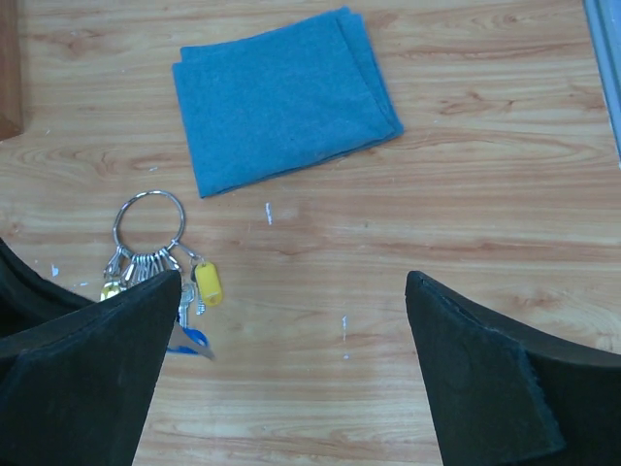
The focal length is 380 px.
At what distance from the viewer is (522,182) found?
1.318 feet

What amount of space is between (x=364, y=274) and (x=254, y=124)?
0.694ft

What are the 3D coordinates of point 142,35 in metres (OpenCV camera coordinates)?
(-0.231, -0.272, 0.521)

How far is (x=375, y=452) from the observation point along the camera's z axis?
13.34 inches

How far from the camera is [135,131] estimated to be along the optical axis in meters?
0.473

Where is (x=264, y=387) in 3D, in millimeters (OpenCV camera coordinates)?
(-42, 153, 366)

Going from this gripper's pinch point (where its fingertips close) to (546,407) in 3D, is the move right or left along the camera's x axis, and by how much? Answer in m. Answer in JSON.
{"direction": "right", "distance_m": 0.047}

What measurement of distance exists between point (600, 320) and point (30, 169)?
0.659m

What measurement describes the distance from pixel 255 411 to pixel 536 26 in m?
0.547

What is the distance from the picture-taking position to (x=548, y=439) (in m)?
0.065

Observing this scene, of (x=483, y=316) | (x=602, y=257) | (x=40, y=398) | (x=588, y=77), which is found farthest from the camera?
(x=588, y=77)

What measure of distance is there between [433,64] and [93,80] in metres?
0.446

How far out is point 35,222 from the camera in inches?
17.64

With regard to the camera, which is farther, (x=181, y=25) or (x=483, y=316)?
(x=181, y=25)

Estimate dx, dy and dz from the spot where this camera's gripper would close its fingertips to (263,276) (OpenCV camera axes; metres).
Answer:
(-0.040, 0.029, 0.250)

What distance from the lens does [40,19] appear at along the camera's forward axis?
0.551m

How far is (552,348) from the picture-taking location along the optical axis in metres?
0.074

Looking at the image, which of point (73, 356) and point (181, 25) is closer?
point (73, 356)

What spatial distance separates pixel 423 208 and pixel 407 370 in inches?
6.54

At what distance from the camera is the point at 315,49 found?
0.463 meters

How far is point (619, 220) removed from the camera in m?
0.379

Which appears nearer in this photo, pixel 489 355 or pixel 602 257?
pixel 489 355

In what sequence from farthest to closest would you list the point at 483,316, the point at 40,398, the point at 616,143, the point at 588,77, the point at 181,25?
the point at 181,25 → the point at 588,77 → the point at 616,143 → the point at 483,316 → the point at 40,398

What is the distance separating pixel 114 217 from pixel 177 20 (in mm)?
294

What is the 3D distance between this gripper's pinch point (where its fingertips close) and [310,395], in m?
0.252

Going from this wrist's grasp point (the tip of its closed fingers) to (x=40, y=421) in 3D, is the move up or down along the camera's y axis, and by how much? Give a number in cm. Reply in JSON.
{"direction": "down", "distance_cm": 1.7}

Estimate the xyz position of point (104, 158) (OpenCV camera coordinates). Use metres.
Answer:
(-0.253, -0.089, 0.465)
